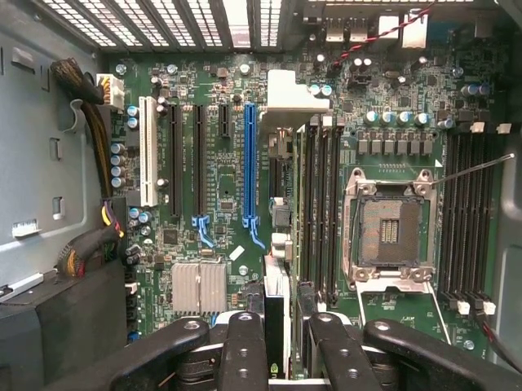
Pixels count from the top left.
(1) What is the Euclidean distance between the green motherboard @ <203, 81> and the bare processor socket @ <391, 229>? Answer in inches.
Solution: 7.7 in
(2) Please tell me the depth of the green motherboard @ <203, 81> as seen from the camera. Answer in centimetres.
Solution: 25.9 cm
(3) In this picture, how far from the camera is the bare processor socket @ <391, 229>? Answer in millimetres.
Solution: 266 mm
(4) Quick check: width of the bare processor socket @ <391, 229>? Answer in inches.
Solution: 3.0 in
